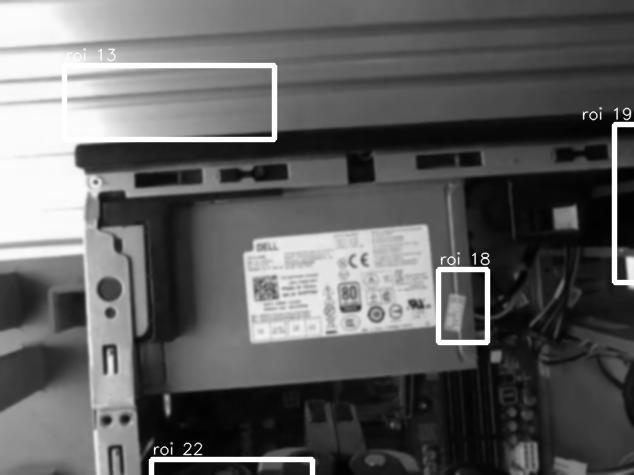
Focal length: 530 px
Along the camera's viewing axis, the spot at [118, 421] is 19.5 cm out.
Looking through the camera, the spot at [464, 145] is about 21.2 cm away.
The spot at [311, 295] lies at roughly 21.6 cm from the camera.
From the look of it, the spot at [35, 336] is 35.4 cm from the camera.
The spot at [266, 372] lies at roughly 21.4 cm from the camera.
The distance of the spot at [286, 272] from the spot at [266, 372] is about 4.1 cm.
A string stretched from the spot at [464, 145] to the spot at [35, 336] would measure 31.0 cm.
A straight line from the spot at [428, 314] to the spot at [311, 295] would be 4.9 cm long.
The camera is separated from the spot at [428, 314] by 21.9 cm.
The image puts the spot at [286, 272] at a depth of 21.5 cm.
